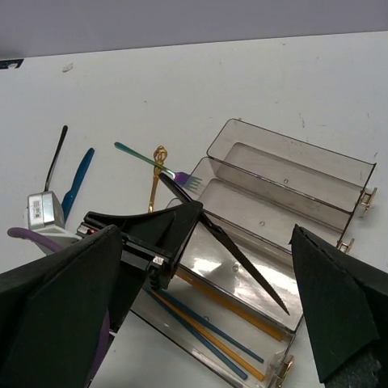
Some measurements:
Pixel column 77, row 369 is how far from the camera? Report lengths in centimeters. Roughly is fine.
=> Roughly 11cm
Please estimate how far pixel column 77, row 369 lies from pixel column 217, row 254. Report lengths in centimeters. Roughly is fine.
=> Roughly 36cm
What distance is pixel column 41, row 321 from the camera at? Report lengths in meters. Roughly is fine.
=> Roughly 0.09m
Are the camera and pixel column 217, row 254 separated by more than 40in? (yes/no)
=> No
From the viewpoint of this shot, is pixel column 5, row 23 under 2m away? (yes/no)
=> Yes
